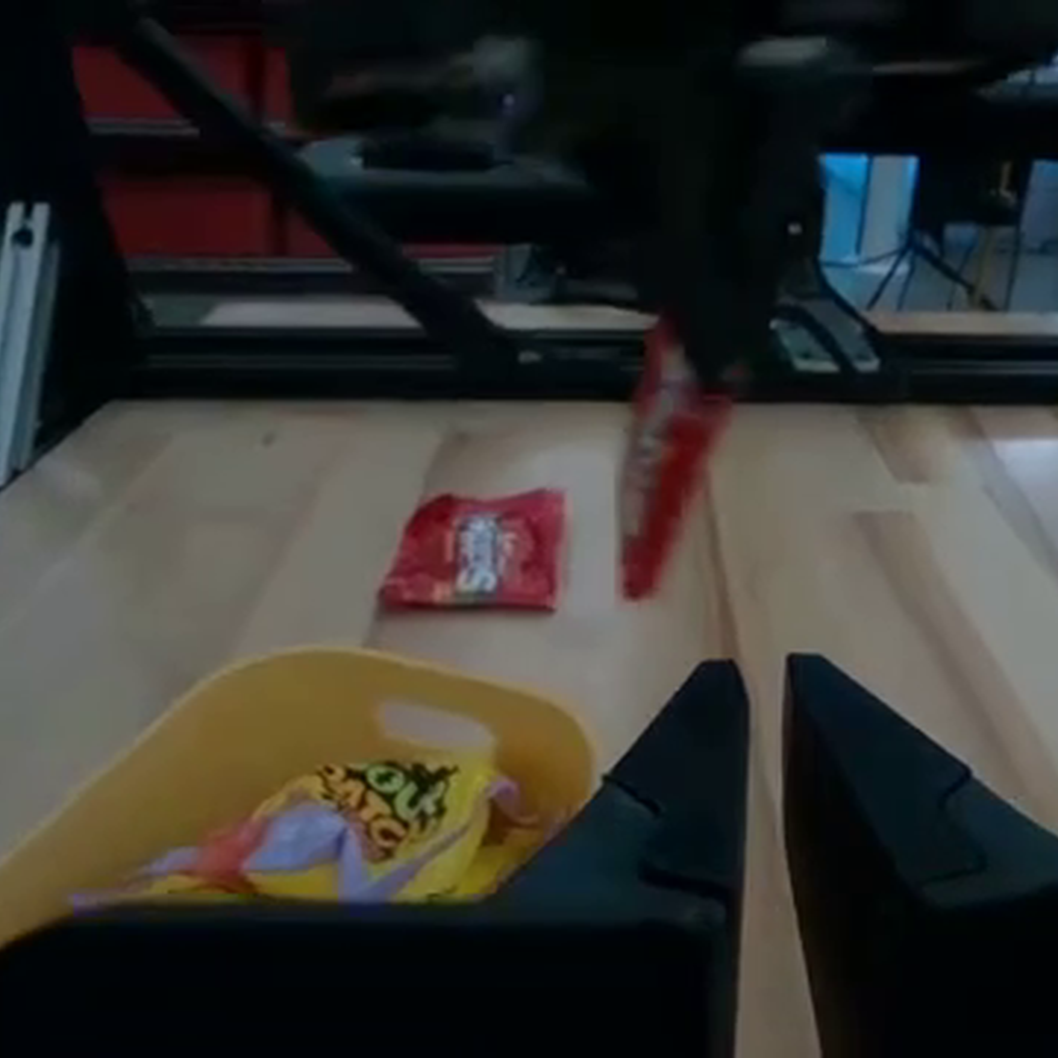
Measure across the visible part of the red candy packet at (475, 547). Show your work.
True size ≈ 6.8 cm
Edges: (399, 546), (560, 549)
Apparent size = √((560 - 399)² + (549 - 546)²) = 161 px
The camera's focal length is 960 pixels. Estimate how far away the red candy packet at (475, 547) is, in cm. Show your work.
Distance from the camera = focal length × true size / apparent size = 960 × 6.8 / 161 = 40.5 cm
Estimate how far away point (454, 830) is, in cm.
19.5
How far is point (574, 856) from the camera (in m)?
0.063
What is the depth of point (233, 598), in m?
0.373
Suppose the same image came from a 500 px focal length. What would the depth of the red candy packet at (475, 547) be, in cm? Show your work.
Distance from the camera = focal length × true size / apparent size = 500 × 6.8 / 161 = 21.1 cm
